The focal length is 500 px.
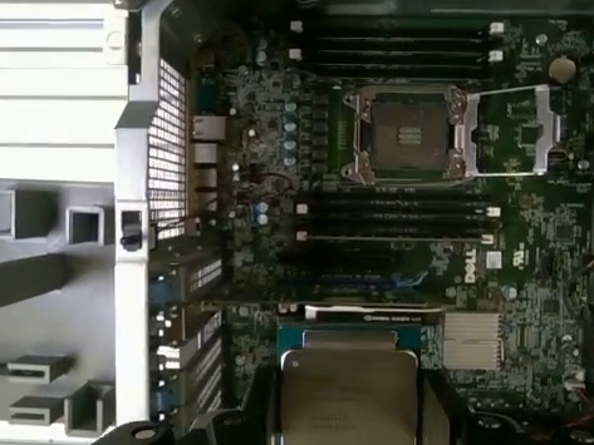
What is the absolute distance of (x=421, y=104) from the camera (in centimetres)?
37.8

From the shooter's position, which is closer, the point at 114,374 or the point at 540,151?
the point at 540,151

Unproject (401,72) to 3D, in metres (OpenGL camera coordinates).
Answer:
(0.080, 0.116, -0.380)

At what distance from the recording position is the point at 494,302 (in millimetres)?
383

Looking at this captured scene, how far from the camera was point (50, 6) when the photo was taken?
1.356 ft

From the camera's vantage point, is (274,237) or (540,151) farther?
(274,237)

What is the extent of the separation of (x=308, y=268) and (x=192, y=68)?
0.174 metres

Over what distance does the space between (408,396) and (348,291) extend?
21.0 cm

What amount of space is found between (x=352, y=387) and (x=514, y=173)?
28.4 centimetres

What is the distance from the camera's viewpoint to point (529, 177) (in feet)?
1.240

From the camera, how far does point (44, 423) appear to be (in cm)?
40.0

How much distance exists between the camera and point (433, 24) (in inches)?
14.85

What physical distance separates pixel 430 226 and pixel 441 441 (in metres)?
0.268

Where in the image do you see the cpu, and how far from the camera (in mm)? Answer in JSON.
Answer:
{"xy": [348, 403], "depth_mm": 154}

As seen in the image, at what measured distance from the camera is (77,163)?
16.40 inches

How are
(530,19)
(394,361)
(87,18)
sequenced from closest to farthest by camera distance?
(394,361) < (530,19) < (87,18)

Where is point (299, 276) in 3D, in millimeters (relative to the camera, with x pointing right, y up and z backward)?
(2, -43, -390)

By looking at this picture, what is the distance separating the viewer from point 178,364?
28.7 cm
